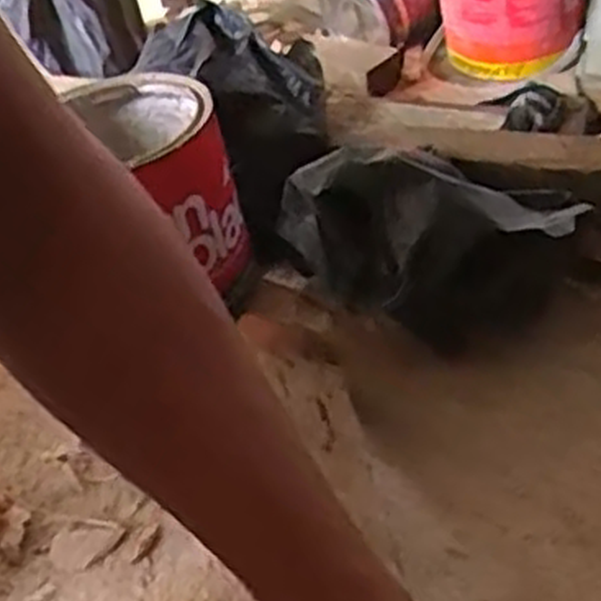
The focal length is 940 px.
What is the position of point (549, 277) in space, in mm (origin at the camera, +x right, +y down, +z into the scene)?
(187, -17, 693)

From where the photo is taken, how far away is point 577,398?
23.96 inches

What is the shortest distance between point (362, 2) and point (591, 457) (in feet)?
1.987

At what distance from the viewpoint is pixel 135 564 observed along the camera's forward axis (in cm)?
56.5

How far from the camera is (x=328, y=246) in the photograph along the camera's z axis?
2.002ft

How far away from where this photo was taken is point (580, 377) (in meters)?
0.622

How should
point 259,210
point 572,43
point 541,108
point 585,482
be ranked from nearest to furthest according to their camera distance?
1. point 585,482
2. point 259,210
3. point 541,108
4. point 572,43

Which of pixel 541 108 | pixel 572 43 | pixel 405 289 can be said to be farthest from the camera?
pixel 572 43

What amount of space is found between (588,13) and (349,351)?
0.571 m

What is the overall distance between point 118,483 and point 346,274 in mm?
198

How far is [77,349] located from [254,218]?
1.379 feet

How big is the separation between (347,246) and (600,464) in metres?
0.207

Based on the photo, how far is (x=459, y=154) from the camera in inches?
29.28

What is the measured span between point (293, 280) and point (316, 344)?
9.4 cm

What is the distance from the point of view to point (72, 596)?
1.829ft

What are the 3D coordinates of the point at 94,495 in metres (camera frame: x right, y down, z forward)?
(-0.130, 0.123, 0.612)

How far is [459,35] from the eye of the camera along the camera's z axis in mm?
979

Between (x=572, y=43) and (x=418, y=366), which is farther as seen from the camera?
(x=572, y=43)

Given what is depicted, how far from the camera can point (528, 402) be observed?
2.007 ft

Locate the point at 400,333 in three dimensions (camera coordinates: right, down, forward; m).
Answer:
(0.070, 0.023, 0.654)

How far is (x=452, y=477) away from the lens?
0.573 m

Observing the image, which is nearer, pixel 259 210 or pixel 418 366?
pixel 418 366

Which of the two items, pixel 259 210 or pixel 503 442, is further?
pixel 259 210
